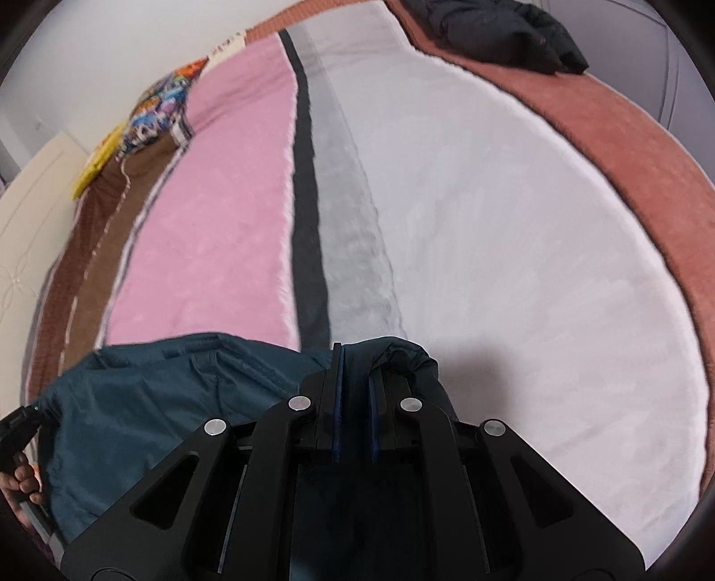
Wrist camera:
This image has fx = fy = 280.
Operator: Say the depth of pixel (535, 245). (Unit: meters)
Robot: 0.145
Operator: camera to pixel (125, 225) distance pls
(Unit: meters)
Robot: 0.450
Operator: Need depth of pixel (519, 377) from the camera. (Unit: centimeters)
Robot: 11.6
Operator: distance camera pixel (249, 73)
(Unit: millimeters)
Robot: 496
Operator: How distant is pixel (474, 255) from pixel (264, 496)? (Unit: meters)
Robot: 0.161
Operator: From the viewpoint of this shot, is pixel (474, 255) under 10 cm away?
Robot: no
